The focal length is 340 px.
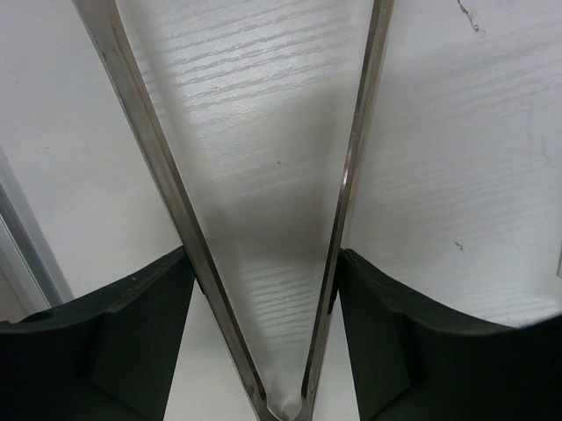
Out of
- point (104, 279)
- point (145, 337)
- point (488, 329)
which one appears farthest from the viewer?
point (104, 279)

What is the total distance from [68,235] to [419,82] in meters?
0.17

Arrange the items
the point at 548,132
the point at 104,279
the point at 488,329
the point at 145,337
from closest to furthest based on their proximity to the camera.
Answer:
the point at 488,329
the point at 145,337
the point at 548,132
the point at 104,279

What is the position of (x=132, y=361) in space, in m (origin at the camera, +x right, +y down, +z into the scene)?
(-0.038, 0.039, 0.090)

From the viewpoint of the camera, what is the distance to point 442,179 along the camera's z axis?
13.9 cm

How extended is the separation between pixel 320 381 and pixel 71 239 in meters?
0.14

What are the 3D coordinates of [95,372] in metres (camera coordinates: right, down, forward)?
(-0.039, 0.033, 0.072)

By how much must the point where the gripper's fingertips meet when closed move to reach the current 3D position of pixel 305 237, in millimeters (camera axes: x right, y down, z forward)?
(18, -7, 2)

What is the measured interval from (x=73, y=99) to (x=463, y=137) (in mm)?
158

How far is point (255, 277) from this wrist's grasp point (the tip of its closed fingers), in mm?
16

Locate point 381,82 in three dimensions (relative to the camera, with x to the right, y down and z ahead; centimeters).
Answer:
(3.9, -5.1, 13.0)

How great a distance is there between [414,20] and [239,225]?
0.10 meters

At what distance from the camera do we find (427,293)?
0.511 feet

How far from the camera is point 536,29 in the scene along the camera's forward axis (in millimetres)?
121

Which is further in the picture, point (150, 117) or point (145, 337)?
point (150, 117)

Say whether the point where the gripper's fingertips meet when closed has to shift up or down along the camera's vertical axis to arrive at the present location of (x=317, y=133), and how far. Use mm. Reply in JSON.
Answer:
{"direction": "up", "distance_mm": 50}

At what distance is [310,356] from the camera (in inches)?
6.71

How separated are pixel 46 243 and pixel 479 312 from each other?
0.21m

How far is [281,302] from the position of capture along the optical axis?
0.16 meters

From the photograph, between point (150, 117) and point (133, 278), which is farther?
point (150, 117)

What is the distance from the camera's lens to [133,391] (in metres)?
0.09

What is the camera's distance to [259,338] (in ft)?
0.56

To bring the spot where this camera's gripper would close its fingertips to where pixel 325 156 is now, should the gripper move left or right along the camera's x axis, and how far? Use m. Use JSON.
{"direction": "right", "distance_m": 0.025}

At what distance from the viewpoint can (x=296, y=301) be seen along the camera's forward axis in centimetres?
16.1

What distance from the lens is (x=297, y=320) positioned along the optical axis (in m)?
0.17

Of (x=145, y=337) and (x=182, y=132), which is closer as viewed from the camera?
(x=145, y=337)

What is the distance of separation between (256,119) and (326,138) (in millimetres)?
29
